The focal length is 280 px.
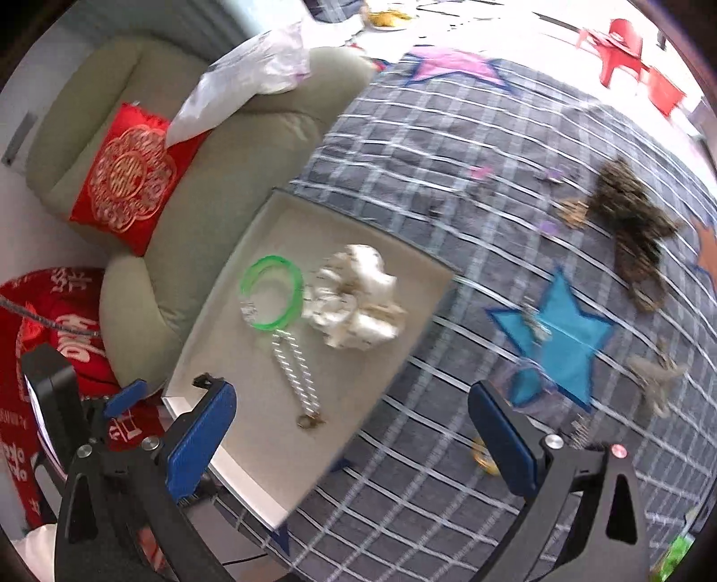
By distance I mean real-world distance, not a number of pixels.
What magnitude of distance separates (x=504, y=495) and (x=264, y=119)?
737 mm

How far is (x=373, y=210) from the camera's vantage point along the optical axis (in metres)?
0.260

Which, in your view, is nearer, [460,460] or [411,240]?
[460,460]

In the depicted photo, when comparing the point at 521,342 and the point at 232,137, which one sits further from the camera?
the point at 232,137

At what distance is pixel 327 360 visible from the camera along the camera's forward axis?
24.2 cm

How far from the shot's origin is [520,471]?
61 millimetres

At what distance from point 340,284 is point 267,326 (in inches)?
3.39

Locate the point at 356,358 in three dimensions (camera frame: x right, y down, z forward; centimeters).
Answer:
(0.4, 4.6, 23.4)

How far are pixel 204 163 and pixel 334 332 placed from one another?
609 mm

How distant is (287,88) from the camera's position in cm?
41.9

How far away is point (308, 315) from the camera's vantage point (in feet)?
0.792

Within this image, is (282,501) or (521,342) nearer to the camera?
(521,342)

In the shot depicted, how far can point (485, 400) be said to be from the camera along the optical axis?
3.57 inches

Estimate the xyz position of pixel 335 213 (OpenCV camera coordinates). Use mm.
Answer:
(-14, -84, 243)

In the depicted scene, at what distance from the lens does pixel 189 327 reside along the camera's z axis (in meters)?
0.500

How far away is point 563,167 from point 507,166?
7.2 centimetres

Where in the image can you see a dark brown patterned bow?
[628,224]

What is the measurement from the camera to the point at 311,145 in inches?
18.72
